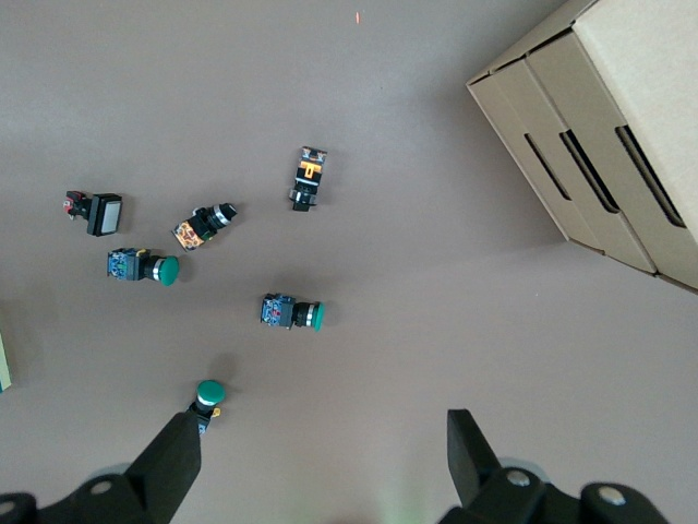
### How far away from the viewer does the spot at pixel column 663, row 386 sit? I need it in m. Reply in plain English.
The distance between the camera and the spot at pixel column 663, row 386 comes out to 0.609 m.

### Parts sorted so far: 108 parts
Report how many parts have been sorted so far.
108 parts

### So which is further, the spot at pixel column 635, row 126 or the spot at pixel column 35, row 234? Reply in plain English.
Between the spot at pixel column 635, row 126 and the spot at pixel column 35, row 234, the one lying at greater depth is the spot at pixel column 35, row 234.

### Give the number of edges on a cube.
12 edges

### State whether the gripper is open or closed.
The gripper is open.

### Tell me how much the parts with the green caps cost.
I can't tell their price from a photo.

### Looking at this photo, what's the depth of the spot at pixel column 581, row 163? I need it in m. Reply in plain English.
The camera is separated from the spot at pixel column 581, row 163 by 0.368 m.

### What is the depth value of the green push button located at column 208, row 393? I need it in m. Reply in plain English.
The camera depth at the green push button located at column 208, row 393 is 0.573 m.

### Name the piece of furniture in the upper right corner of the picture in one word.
Cabinet

